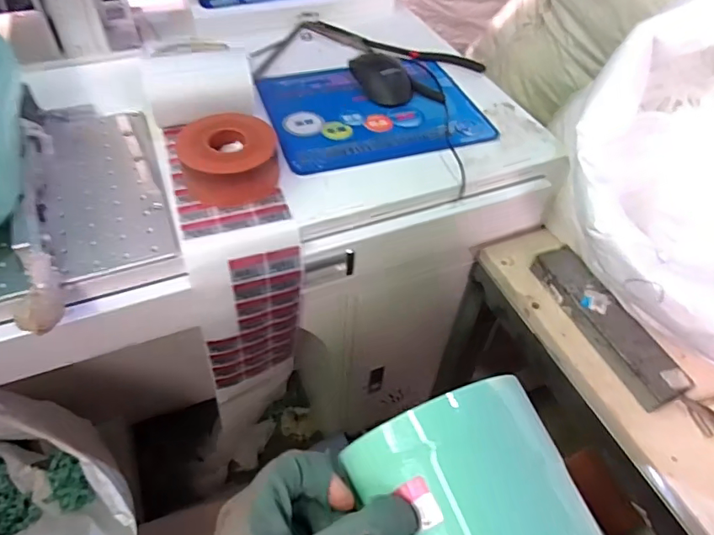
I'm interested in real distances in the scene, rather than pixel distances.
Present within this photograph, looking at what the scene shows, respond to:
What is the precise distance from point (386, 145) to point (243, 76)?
17.7cm

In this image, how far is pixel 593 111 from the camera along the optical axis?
44.4 centimetres

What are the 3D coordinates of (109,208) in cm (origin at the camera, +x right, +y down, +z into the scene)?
(-24.0, -5.8, 47.9)

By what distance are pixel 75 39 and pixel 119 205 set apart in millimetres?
323

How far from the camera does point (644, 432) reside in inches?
19.33

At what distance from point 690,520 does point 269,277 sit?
440 millimetres

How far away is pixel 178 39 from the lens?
719 mm

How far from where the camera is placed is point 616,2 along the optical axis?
0.770 meters

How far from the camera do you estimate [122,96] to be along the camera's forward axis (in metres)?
0.631

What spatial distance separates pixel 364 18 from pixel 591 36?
388 mm

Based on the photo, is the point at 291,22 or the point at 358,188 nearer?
the point at 358,188

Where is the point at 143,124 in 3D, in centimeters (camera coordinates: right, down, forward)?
(-24.5, -16.4, 56.7)

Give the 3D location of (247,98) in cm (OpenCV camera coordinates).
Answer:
(-12.4, -19.1, 56.2)

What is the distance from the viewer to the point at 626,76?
45.5cm

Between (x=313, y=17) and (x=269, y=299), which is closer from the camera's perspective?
(x=269, y=299)

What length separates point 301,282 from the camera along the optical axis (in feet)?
1.686

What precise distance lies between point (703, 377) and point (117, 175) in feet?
2.143

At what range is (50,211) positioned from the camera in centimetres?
47.0

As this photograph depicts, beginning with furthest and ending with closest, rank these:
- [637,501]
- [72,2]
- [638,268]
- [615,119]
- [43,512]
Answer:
[43,512] > [72,2] > [637,501] > [615,119] > [638,268]

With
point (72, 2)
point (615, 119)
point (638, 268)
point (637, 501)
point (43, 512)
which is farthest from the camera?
point (43, 512)

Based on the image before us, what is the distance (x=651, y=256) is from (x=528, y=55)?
0.709 m

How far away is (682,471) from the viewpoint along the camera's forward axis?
0.465m

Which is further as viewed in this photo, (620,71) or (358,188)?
(358,188)
